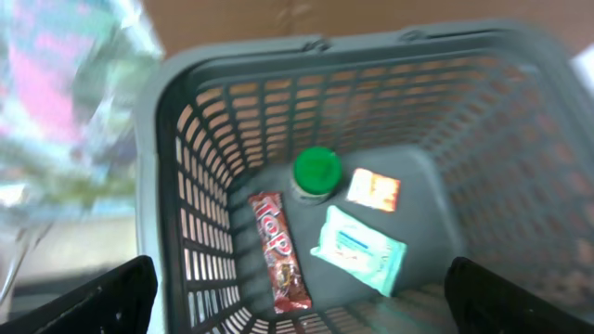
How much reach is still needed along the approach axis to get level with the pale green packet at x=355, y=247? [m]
0.277 m ahead.
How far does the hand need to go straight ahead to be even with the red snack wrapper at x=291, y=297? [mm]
Close to 229 mm.
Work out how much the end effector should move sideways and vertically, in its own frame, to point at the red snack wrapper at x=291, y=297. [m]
In the gripper's frame, pointing the fingers straight at the red snack wrapper at x=291, y=297 calls for a shift of 0.010 m to the left and 0.279 m down.
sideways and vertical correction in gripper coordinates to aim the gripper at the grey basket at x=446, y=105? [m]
The sideways and vertical offset from the gripper's axis to the grey basket at x=446, y=105 is 0.210 m to the right and 0.036 m down.
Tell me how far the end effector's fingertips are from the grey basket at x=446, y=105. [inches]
Approximately 16.2 in.
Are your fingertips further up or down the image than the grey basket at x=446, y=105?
In the image, the fingertips appear further down.
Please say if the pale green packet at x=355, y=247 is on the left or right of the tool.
Right for the pale green packet at x=355, y=247.
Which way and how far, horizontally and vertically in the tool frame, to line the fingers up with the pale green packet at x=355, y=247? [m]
Shift 0.084 m to the right and 0.229 m down.
